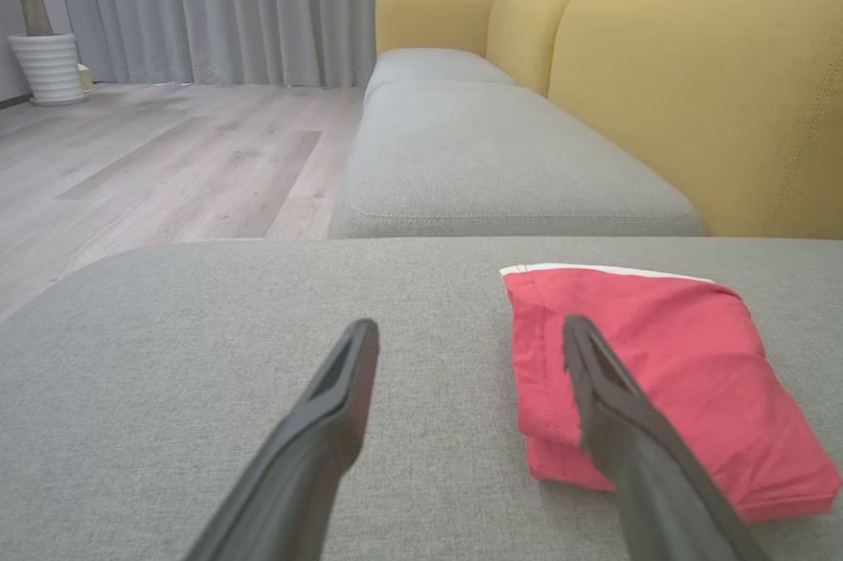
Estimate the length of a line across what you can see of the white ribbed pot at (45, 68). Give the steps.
Actual size ≈ 27.4 cm
Opposite edges: (25, 72), (77, 62)
Apparent size = √((77 - 25)² + (72 - 62)²) = 53 px
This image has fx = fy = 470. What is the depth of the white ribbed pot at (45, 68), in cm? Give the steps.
Distance from the camera = focal length · actual size / apparent size = 470 · 27.4 / 53 = 243.0 cm
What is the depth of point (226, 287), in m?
0.385
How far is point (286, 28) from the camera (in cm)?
327.3
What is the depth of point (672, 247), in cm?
48.6
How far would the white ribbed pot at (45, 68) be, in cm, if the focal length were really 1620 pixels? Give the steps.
Distance from the camera = focal length · actual size / apparent size = 1620 · 27.4 / 53 = 837.5 cm
